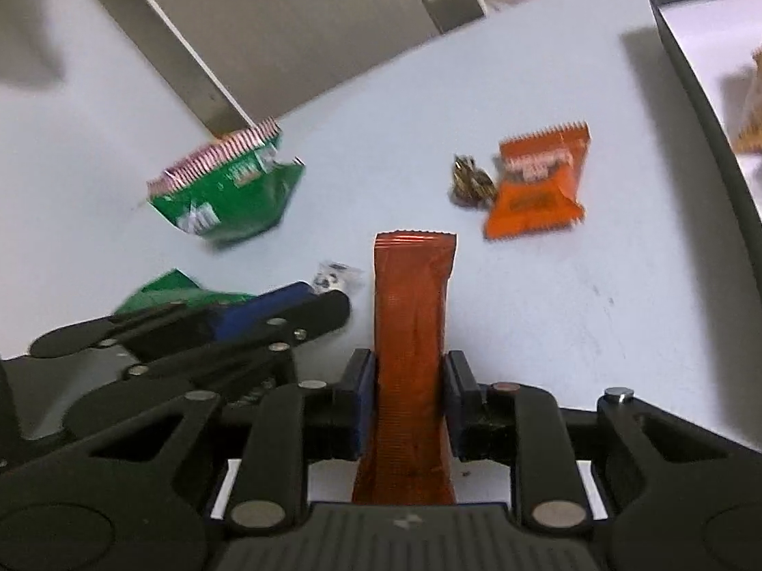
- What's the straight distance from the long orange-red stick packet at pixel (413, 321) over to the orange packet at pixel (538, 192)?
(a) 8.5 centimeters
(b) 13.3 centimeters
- b
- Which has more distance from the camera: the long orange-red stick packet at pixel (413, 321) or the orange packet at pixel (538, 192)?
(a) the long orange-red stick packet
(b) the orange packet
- b
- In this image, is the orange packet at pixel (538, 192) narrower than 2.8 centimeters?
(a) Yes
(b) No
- b
